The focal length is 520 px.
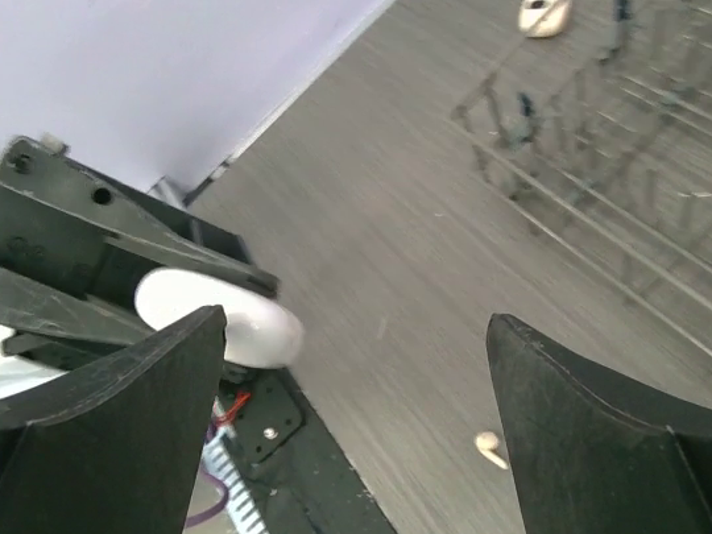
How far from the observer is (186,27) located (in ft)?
1.95

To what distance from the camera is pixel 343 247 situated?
0.55 metres

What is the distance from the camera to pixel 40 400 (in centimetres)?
8.0

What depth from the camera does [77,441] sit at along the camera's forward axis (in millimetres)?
75

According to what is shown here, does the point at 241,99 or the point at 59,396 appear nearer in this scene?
the point at 59,396

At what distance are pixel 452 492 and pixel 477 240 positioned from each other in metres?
0.22

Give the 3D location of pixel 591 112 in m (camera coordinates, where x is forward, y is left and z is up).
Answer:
(0.479, -0.222, 0.145)

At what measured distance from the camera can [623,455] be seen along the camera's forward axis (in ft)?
0.23

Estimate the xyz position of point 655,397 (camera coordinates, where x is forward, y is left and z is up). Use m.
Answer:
(0.084, -0.050, -0.022)

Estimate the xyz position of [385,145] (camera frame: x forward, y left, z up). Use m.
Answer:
(0.568, -0.033, 0.134)

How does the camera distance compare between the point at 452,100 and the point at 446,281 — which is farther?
the point at 452,100

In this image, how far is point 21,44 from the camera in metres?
0.52

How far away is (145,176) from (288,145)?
21.2cm

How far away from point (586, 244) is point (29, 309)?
1.330ft

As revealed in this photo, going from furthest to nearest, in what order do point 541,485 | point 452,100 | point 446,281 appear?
point 452,100
point 446,281
point 541,485

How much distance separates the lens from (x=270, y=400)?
0.51m

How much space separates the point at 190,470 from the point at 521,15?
1.818 feet

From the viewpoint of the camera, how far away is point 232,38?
635mm

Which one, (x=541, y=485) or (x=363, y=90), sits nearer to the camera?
(x=541, y=485)

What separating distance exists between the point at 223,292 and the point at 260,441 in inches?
14.65

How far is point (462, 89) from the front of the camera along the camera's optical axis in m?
0.55

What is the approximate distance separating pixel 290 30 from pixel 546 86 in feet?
1.13

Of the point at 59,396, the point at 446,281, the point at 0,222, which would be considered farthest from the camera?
the point at 446,281
